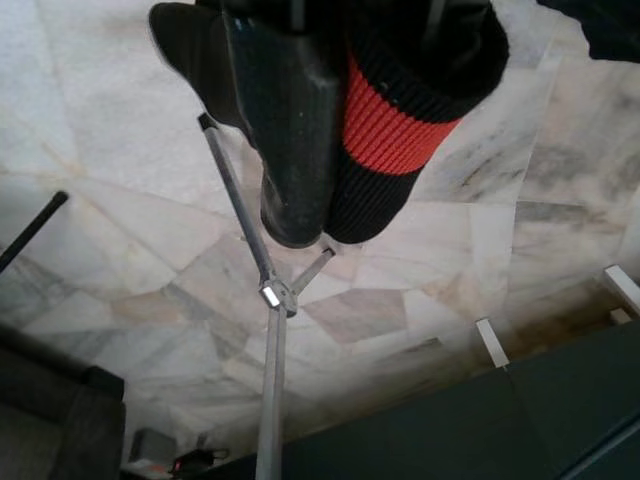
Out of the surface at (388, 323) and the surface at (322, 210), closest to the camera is the surface at (322, 210).
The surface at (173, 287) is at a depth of 102.0 centimeters.
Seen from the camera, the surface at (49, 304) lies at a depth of 101.9 centimeters.
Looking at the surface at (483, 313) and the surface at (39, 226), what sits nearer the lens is the surface at (39, 226).
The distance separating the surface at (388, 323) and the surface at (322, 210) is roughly 116.1 centimeters.
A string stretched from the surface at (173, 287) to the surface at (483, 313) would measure 89.5 centimeters.
